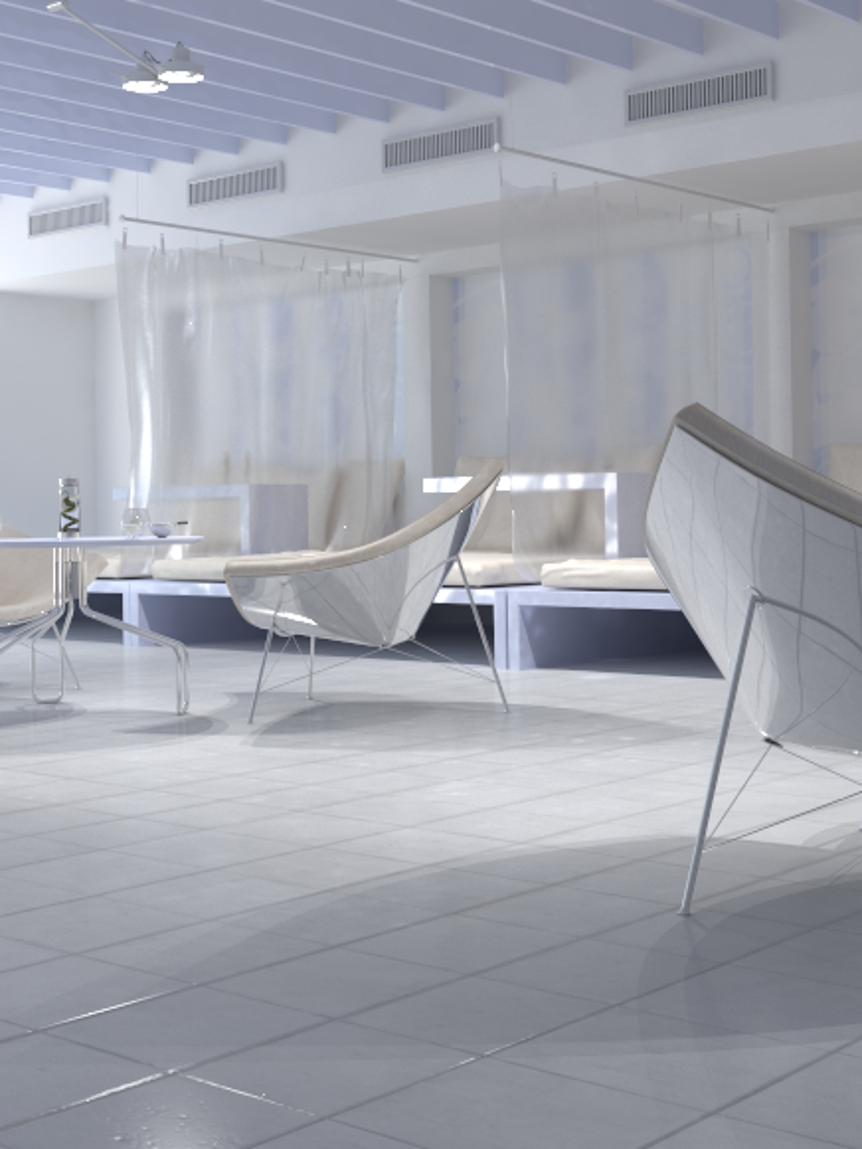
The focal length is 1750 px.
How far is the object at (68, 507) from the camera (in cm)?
538.3
